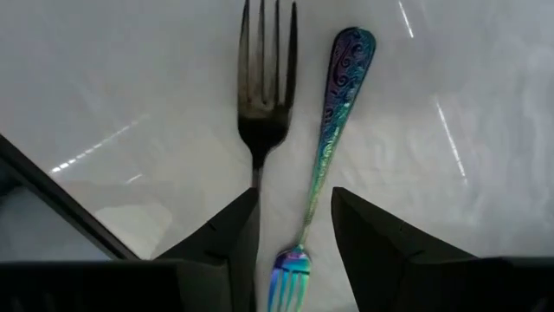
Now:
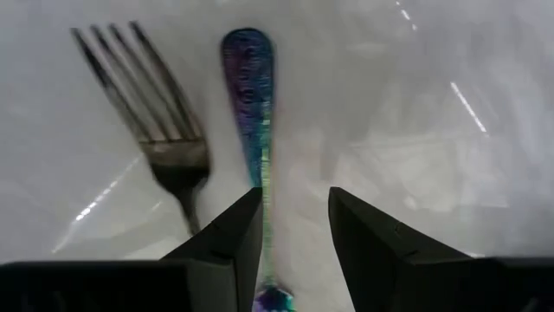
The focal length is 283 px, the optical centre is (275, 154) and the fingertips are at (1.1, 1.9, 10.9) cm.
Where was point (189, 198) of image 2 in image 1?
[262, 156]
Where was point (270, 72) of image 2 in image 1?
[367, 66]
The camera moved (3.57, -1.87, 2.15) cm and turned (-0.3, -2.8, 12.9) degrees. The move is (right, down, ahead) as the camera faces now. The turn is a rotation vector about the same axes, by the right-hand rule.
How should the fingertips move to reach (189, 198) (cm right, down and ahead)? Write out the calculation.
In image 1: (262, 156)
Lens distortion: small
With the camera's turn undone = (262, 156) rotated by (0.3, 2.8, -12.9) degrees = (276, 156)
Shift in x = 276 − 189 = 87 px
Pixels from centre = 276 − 275 = 1 px
Depth = (focal length × move right − pixels from centre × move ahead) ÷ shift = (283 × 3.57 − 1 × 2.15) ÷ 87 = (1010.31 − 2.15) ÷ 87 = 1008.16 ÷ 87 = 11.6 cm
Right of the camera = (x − centre x) × depth ÷ focal length = (189 − 275) × 11.6 ÷ 283 = -3.5 cm
Down from the camera = (y − centre y) × depth ÷ focal length = (198 − 154) × 11.6 ÷ 283 = 1.8 cm
From the fingertips = (right, down, depth) − fingertips = (-3.5, 1.8, 11.6) − (1.1, 1.9, 10.9) = (-4.6, -0.1, 0.7) cm
Would the fingertips close on that exact spot? maybe
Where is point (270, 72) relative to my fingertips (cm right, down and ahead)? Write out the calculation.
In image 1: (367, 66)
Lens distortion: small
With the camera's turn undone = (367, 66) rotated by (0.3, 2.8, -12.9) degrees = (360, 43)
Shift in x = 360 − 270 = 90 px
Pixels from centre = 360 − 275 = 85 px
Depth = (focal length × move right − pixels from centre × move ahead) ÷ shift = (283 × 3.57 − 85 × 2.15) ÷ 90 = (1010.31 − 182.75) ÷ 90 = 827.56 ÷ 90 = 9.2 cm
Right of the camera = (x − centre x) × depth ÷ focal length = (270 − 275) × 9.2 ÷ 283 = -0.2 cm
Down from the camera = (y − centre y) × depth ÷ focal length = (72 − 154) × 9.2 ÷ 283 = -2.7 cm
From the fingertips = (right, down, depth) − fingertips = (-0.2, -2.7, 9.2) − (1.1, 1.9, 10.9) = (-1.3, -4.6, -1.7) cm
Would the fingertips close on that exact spot? no
